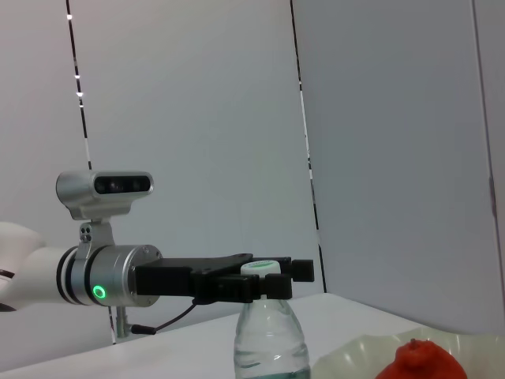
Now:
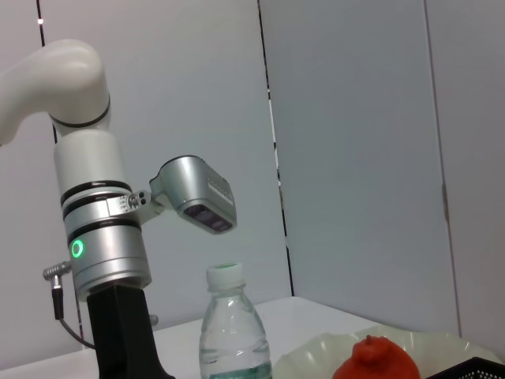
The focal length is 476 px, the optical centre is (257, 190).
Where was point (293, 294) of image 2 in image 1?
[326, 291]
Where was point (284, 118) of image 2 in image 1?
[316, 110]
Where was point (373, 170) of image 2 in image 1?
[412, 163]
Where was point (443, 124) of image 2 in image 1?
[490, 112]
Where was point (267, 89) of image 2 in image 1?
[299, 81]
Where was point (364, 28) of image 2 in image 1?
[402, 12]
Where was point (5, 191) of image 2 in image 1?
[37, 186]
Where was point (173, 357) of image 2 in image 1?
[204, 355]
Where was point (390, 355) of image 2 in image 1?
[436, 360]
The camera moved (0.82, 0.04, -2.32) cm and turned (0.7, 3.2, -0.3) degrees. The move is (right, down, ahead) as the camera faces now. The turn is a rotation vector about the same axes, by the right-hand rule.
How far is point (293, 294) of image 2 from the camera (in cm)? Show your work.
Match in image 1: (326, 291)
Lens distortion: small
Corrected for the turn = (326, 291) rotated by (-0.7, -3.2, 0.3) degrees = (299, 297)
Shift in x = 299 - 293 = 6 px, too small to triangulate
Depth ≈ 98.5 cm
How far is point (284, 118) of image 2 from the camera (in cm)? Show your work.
Match in image 1: (316, 110)
Lens distortion: small
Corrected for the turn = (316, 110) rotated by (-0.7, -3.2, 0.3) degrees = (289, 117)
Shift in x = 289 - 284 = 5 px, too small to triangulate
Depth ≈ 93.4 cm
